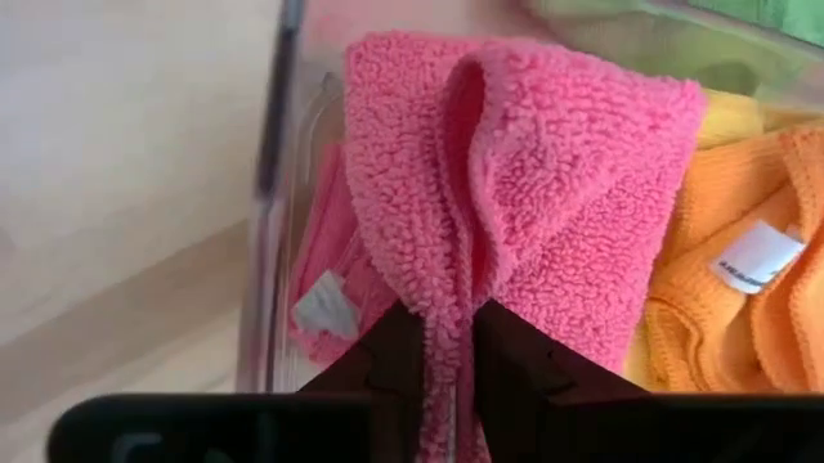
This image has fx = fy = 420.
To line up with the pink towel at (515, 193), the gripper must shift right.
